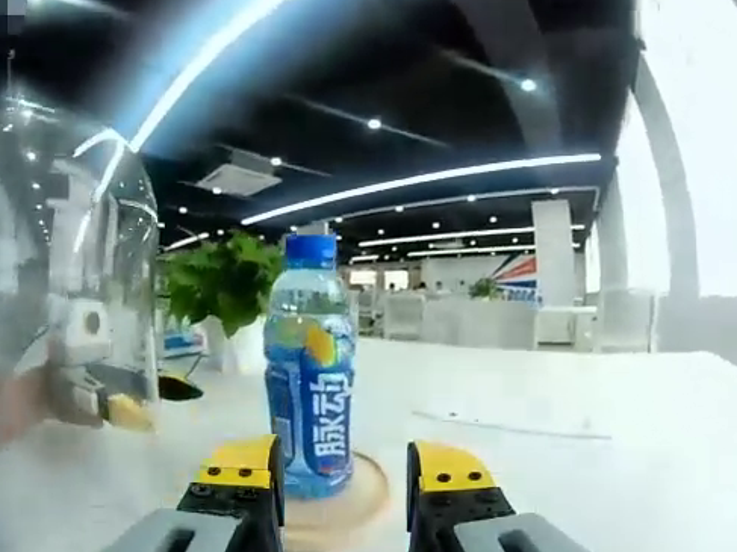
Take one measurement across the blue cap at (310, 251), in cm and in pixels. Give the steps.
Actual size ≈ 3.8 cm
Edges: (285, 251), (336, 251)
Size in the image = 336 - 285 = 51 px
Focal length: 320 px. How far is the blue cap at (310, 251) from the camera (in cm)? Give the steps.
Distance = focal length * actual size / size in the image = 320 * 3.8 / 51 = 23.8 cm
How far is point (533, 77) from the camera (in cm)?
205.9
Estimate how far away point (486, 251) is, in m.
4.91
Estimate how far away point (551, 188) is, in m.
3.97
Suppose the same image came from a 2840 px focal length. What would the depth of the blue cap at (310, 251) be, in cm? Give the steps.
Distance = focal length * actual size / size in the image = 2840 * 3.8 / 51 = 211.6 cm
